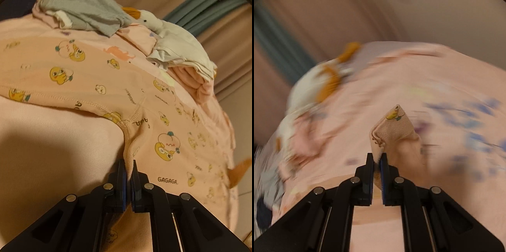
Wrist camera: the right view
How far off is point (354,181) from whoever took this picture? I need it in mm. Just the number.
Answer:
77
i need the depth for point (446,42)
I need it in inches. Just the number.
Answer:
27.6
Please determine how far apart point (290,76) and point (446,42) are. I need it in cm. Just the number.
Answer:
148.2
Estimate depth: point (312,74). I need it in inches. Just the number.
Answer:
23.6
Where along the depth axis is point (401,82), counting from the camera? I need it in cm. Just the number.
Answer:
38.9
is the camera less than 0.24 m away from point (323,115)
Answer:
nope
